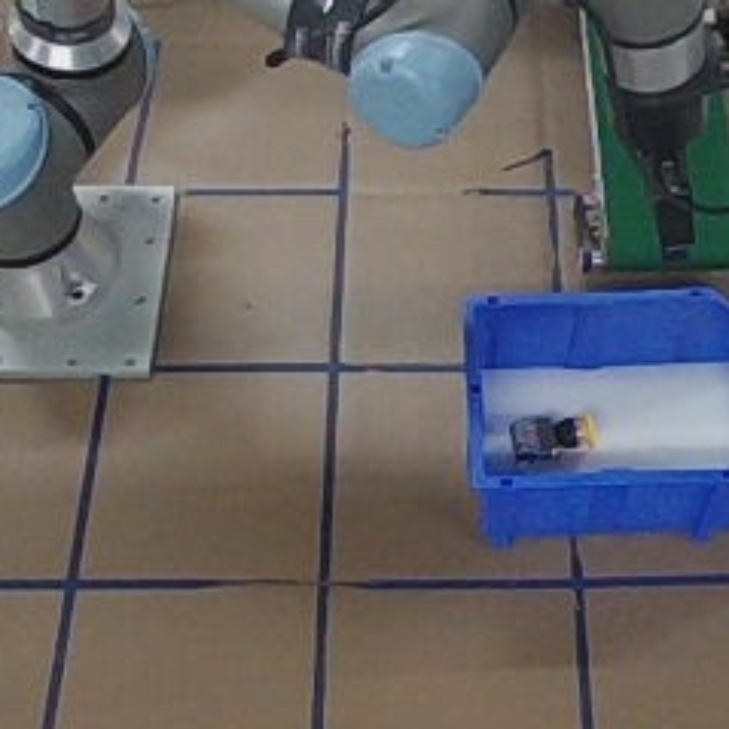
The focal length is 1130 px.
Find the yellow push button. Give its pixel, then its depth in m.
(532, 437), 1.073 m
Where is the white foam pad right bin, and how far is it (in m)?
(651, 419), 1.098 m
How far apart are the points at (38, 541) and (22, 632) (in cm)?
9.2
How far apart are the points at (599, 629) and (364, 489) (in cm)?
26.5
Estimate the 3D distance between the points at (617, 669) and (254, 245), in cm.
61.1
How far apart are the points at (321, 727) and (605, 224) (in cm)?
58.4
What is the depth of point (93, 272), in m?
1.186
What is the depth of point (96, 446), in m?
1.135
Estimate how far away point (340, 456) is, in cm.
112.9
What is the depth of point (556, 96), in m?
1.369
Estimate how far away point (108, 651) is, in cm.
103.1
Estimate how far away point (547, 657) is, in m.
1.026
